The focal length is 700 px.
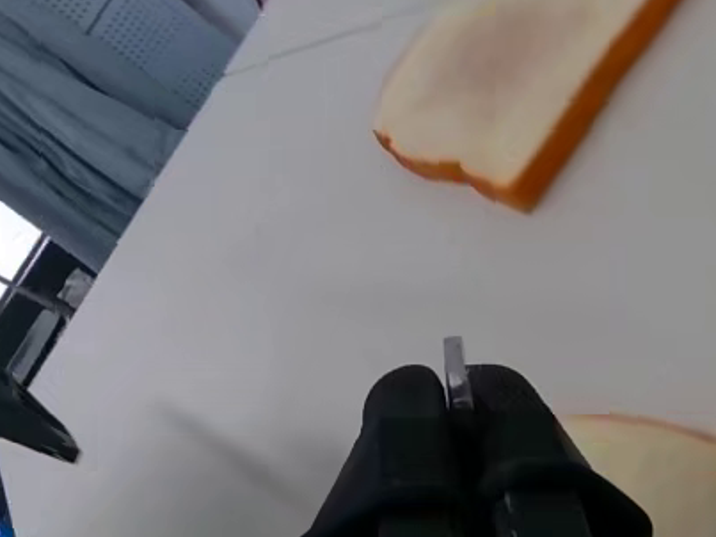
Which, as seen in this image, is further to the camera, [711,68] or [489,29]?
[489,29]

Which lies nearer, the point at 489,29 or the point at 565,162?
the point at 565,162

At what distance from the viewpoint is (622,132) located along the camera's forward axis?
0.779 ft

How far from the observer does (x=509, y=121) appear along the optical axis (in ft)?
0.885

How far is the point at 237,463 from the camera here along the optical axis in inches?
12.00

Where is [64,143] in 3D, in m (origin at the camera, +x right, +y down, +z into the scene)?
(-0.589, -0.250, 1.441)

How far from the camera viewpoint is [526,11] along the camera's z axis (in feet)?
1.000

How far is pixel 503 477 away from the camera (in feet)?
0.215

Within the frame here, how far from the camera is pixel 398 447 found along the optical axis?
7.0 centimetres

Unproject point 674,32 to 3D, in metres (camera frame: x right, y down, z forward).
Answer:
(0.110, -0.081, 0.247)

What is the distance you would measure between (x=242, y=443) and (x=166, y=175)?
1.364 feet

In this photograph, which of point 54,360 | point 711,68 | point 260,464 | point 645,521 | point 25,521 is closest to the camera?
point 645,521

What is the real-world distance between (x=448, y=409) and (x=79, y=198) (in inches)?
59.90

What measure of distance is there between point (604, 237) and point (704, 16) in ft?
0.289

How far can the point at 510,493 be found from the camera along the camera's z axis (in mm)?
64

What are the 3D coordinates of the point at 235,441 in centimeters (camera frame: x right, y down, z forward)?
(-5.6, 7.9, 31.7)

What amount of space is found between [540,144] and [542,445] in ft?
0.636

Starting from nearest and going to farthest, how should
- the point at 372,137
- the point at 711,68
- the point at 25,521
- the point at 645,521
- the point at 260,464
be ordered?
the point at 645,521 < the point at 711,68 < the point at 260,464 < the point at 372,137 < the point at 25,521

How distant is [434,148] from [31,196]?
1.334 meters

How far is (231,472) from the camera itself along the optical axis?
304 millimetres

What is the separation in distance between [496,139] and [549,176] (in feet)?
0.099

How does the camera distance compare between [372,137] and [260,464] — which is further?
[372,137]

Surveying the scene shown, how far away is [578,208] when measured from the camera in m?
0.233
